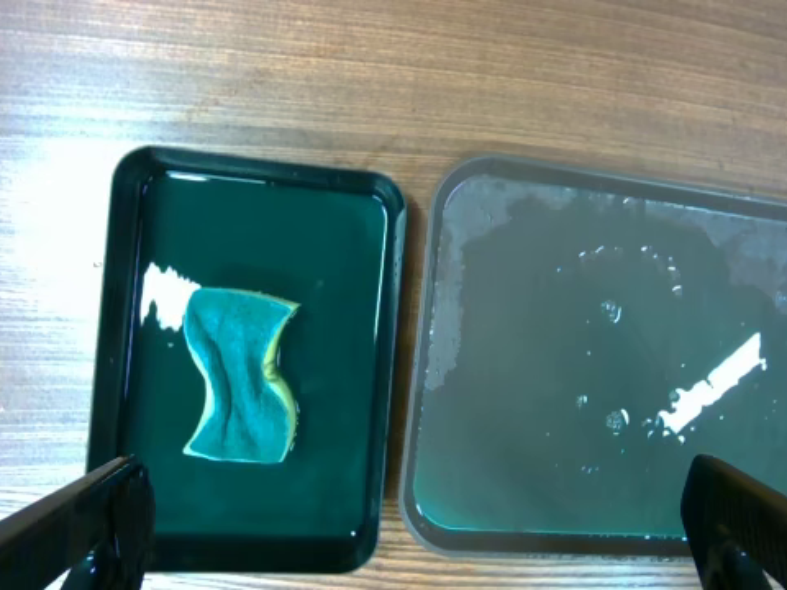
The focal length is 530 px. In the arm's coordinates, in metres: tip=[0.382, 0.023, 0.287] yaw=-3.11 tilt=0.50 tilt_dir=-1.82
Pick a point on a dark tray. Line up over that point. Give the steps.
Dark tray: pixel (284, 230)
Spot straight below the gripper: (357, 350)
Gap right in the image ≈ -0.052 m
Gap up in the image ≈ 0.086 m
Image right, in the arm's axes = (cos(yaw), sin(yaw)) = (cos(-3.11), sin(-3.11)) = (-1.000, -0.032)
Image up, in the arm's axes = (-sin(yaw), cos(yaw)) = (0.032, -1.000)
Move = gap right × image right + gap up × image up = -0.052 × (-1.000, -0.032) + 0.086 × (0.032, -1.000) = (0.055, -0.084) m
New position = tip + move = (0.382, 0.023) + (0.055, -0.084) = (0.437, -0.061) m
Length of the move = √(0.055² + (-0.084)²) = 0.100 m
Lined up before the move (within 0.02 m)? 0.100 ≥ 0.02, so no
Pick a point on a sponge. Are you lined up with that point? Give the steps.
Sponge: pixel (238, 320)
Spot straight below the gripper: (357, 350)
Gap right in the image ≈ -0.078 m
Gap up in the image ≈ 0.022 m
Image right, in the arm's axes = (cos(yaw), sin(yaw)) = (cos(-3.11), sin(-3.11)) = (-1.000, -0.032)
Image up, in the arm's axes = (-sin(yaw), cos(yaw)) = (0.032, -1.000)
Move = gap right × image right + gap up × image up = -0.078 × (-1.000, -0.032) + 0.022 × (0.032, -1.000) = (0.079, -0.020) m
New position = tip + move = (0.382, 0.023) + (0.079, -0.020) = (0.461, 0.003) m
Length of the move = √(0.079² + (-0.020)²) = 0.081 m
Lined up (within 0.02 m)? 0.081 ≥ 0.02, so no
